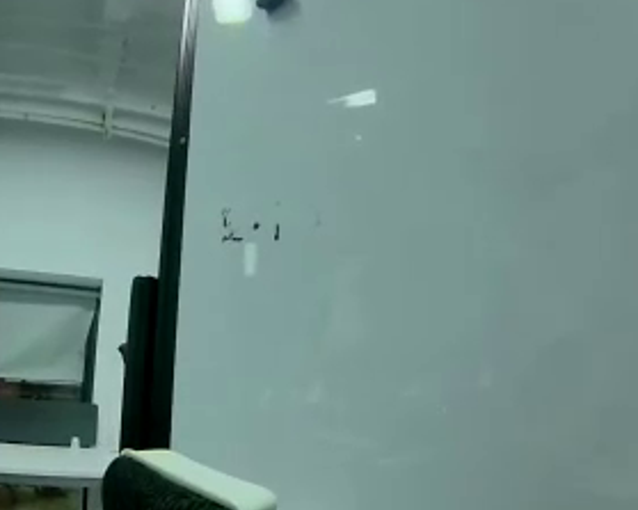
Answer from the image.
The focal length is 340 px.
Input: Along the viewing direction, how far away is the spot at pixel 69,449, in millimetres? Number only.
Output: 1257
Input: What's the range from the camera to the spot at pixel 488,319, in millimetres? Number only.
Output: 148
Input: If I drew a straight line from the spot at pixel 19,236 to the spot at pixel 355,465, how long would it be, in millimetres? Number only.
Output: 2323
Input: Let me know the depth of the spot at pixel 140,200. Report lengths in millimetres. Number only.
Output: 2136
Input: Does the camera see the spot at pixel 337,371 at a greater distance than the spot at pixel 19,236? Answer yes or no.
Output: No.
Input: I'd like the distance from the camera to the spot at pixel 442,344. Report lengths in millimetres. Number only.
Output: 151
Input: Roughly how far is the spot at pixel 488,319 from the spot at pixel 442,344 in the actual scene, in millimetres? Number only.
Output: 22
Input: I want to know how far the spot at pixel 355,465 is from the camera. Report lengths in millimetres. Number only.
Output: 141
